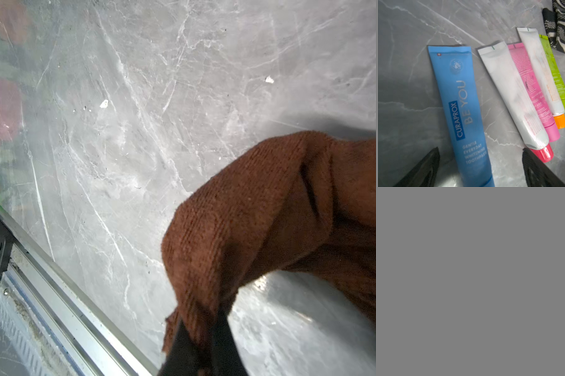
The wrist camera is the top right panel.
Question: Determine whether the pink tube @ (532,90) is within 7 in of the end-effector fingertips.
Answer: Yes.

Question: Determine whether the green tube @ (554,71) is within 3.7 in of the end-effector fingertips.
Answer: No.

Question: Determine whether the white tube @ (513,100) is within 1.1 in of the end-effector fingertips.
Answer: No.

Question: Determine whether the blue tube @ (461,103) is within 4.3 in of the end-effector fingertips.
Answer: Yes.

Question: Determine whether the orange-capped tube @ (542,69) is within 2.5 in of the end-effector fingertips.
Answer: No.

